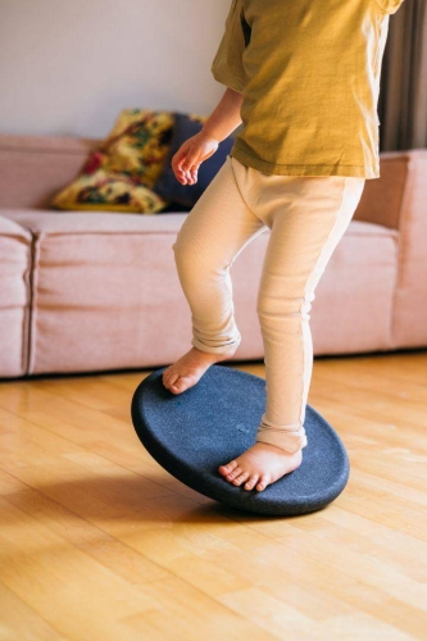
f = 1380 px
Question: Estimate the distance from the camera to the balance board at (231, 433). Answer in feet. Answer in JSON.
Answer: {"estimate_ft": 7.9}

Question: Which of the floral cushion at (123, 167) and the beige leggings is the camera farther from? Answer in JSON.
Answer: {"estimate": "floral cushion"}

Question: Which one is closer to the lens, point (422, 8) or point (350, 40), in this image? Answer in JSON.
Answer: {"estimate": "point (350, 40)"}

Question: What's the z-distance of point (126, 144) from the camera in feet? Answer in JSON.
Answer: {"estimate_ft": 12.7}

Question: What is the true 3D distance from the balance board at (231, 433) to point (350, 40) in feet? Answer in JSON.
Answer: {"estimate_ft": 2.3}

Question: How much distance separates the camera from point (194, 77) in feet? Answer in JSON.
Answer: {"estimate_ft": 14.4}

